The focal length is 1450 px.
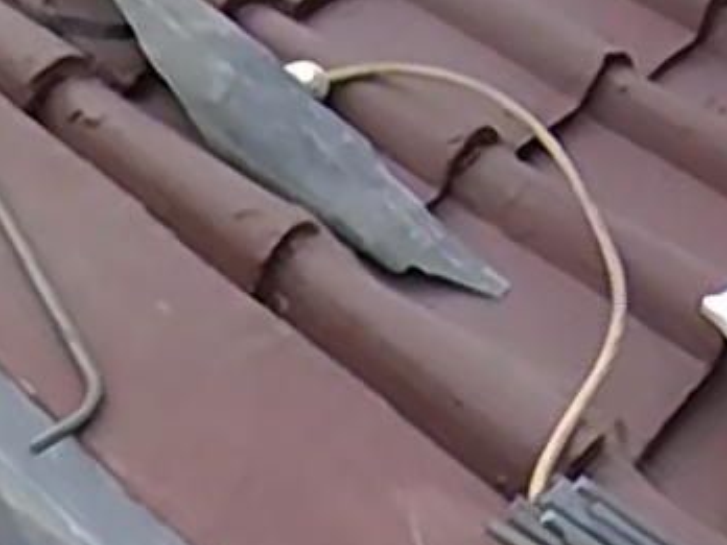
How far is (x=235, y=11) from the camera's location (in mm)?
1152

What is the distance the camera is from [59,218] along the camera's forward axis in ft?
2.784

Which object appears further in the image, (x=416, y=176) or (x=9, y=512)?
(x=416, y=176)

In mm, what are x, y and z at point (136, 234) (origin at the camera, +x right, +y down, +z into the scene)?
(-132, -22, 849)

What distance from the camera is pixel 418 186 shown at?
1.055m

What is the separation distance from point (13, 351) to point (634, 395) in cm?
39.2

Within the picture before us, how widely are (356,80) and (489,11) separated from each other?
0.659 feet

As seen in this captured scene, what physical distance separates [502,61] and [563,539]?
0.538m

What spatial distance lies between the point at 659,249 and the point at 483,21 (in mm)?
322

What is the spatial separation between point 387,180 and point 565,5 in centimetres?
31.6

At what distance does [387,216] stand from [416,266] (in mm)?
47

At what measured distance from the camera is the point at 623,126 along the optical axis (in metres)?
1.160

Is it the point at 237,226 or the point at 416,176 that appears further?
the point at 416,176

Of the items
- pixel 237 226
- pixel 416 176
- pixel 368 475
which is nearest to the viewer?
pixel 368 475

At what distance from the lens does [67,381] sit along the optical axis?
30.26 inches

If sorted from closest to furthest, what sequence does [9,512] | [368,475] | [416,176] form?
[368,475] < [9,512] < [416,176]

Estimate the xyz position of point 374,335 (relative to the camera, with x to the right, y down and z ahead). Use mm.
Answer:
(7, 39, 910)

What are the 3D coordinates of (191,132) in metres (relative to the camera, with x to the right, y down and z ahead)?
(-0.123, -0.100, 1.038)

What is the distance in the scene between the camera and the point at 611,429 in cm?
90.3

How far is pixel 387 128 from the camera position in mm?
1077

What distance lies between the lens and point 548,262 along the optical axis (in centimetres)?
101.0

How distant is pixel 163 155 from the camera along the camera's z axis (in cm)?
99.1

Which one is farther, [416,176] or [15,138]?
[416,176]
